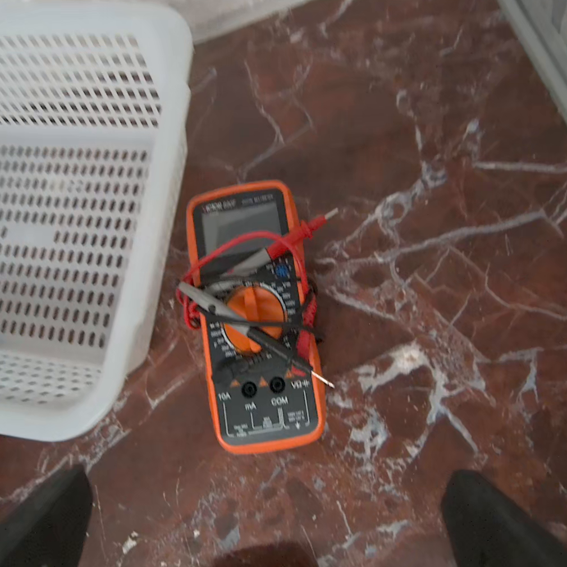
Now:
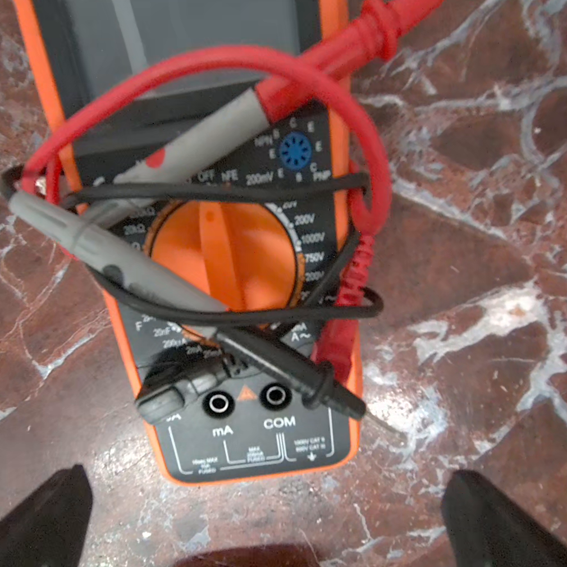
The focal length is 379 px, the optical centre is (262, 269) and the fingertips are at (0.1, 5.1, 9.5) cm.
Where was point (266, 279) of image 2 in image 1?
[271, 321]
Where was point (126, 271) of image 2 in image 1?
[217, 307]
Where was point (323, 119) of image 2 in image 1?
[291, 258]
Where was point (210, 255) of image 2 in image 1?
[248, 308]
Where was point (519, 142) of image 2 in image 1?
[390, 275]
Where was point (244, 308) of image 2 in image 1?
[261, 324]
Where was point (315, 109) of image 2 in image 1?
[288, 255]
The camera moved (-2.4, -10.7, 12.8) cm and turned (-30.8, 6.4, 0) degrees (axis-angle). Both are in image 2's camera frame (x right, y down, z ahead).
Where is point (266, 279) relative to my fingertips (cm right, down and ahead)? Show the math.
Match in image 1: (271, 321)
Lens distortion: small
Corrected for the turn = (271, 321) rotated by (30.8, -6.4, 0) degrees = (227, 108)
Disparity in y = 108 - 279 = -171 px
Pixels from centre = 108 - 269 = -161 px
Depth = (focal length * move down - pixels from centre * move ahead) / disparity = (379 * (-10.7) - (-161) * 12.8) / (-171) = (-4055.3 - (-2060.8)) / (-171) = -1994.5 / (-171) = 11.7 cm
Right of the camera = (x - centre x) * depth / focal length = (266 - 262) * 11.7 / 379 = 0.1 cm
Down from the camera = (y - centre y) * depth / focal length = (279 - 269) * 11.7 / 379 = 0.3 cm
Offset = (right, down, depth) - fingertips = (0.1, 0.3, 11.7) - (0.1, 5.1, 9.5) = (0.0, -4.8, 2.2) cm
Between the fingers? no
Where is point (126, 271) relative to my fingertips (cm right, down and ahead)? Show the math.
Match in image 1: (217, 307)
Lens distortion: small
Corrected for the turn = (217, 307) rotated by (30.8, -6.4, 0) degrees = (165, 90)
Disparity in y = 90 - 271 = -181 px
Pixels from centre = 90 - 269 = -179 px
Depth = (focal length * move down - pixels from centre * move ahead) / disparity = (379 * (-10.7) - (-179) * 12.8) / (-181) = (-4055.3 - (-2291.2)) / (-181) = -1764.1 / (-181) = 9.7 cm
Right of the camera = (x - centre x) * depth / focal length = (126 - 262) * 9.7 / 379 = -3.5 cm
Down from the camera = (y - centre y) * depth / focal length = (271 - 269) * 9.7 / 379 = 0.1 cm
Offset = (right, down, depth) - fingertips = (-3.5, 0.1, 9.7) - (0.1, 5.1, 9.5) = (-3.6, -5.0, 0.2) cm
Between the fingers? no
